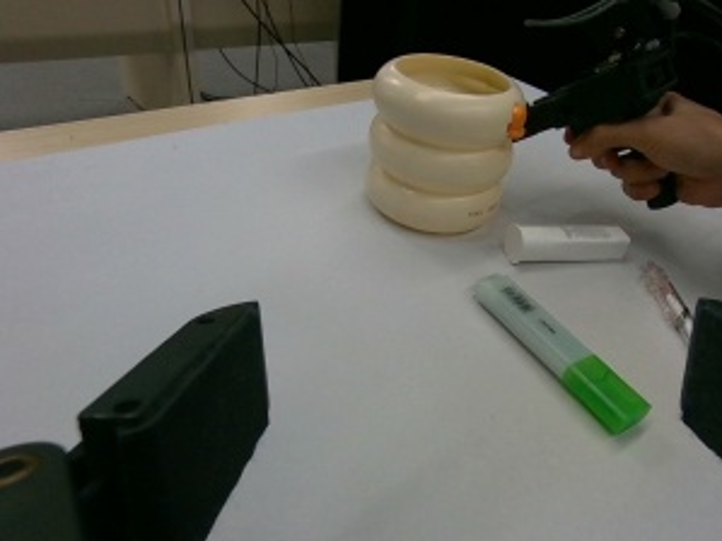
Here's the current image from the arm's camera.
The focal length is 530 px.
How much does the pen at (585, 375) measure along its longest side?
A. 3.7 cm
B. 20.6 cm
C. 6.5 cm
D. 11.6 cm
D
